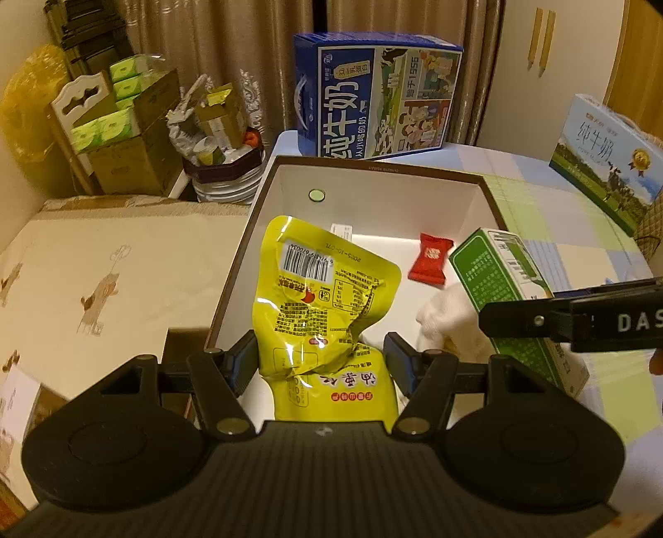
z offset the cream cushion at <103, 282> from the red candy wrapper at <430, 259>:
33.8 cm.
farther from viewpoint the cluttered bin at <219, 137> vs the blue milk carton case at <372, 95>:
The cluttered bin.
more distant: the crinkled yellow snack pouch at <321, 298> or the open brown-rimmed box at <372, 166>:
The open brown-rimmed box.
